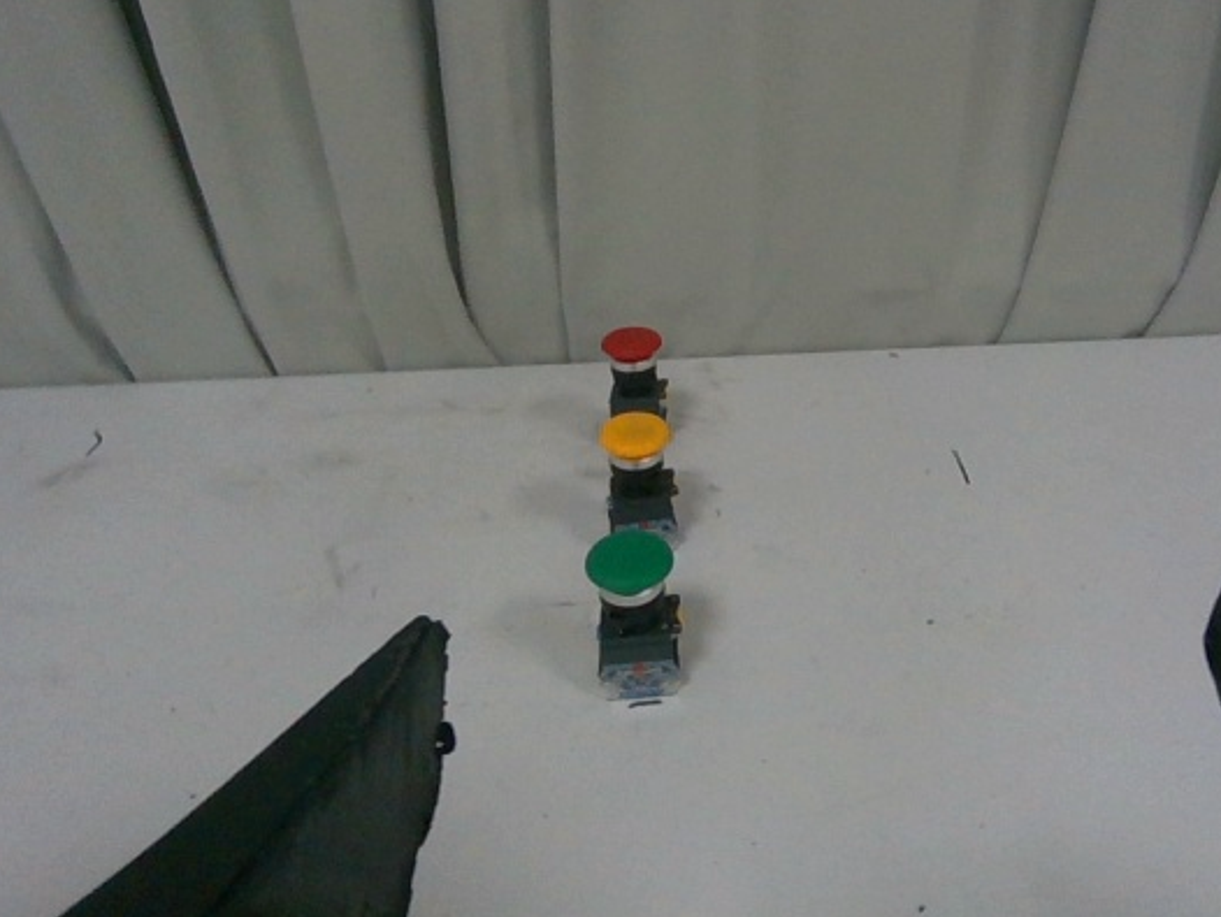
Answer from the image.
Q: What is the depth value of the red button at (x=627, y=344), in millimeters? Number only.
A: 579
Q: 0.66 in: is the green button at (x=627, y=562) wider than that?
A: yes
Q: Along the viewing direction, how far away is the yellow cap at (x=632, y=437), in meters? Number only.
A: 0.485
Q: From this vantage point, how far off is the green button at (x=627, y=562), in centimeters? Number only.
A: 39.5
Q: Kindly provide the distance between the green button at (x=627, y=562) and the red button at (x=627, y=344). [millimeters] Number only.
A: 214
